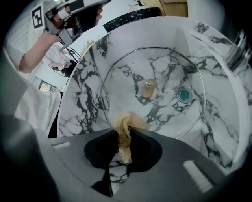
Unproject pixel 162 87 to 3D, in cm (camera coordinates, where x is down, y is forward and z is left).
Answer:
(-4.0, 18.2, -12.6)

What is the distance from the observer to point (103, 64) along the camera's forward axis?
22.9 centimetres

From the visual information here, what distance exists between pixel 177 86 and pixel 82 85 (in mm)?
290

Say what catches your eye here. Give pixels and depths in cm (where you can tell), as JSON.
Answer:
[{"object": "sink", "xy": [84, 93], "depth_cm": 14.0}, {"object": "teal drain", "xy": [183, 95]}, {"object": "glass pot lid", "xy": [161, 68]}]

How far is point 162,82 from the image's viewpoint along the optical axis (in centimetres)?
18.6

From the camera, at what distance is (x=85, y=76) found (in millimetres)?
145

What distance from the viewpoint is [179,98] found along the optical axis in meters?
0.149

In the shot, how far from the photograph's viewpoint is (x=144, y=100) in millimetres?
192

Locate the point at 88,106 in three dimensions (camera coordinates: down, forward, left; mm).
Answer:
(22, 145, 101)

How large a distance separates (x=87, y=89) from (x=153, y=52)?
296mm

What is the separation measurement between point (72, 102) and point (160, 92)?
0.247m

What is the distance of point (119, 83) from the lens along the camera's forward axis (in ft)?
0.833

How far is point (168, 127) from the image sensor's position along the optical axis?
0.458 feet

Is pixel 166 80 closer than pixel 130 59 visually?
Yes

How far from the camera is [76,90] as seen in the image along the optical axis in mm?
119

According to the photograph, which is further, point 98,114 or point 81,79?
point 98,114

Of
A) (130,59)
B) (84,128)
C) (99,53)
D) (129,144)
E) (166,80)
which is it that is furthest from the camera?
(130,59)

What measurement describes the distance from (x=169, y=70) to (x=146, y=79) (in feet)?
0.329
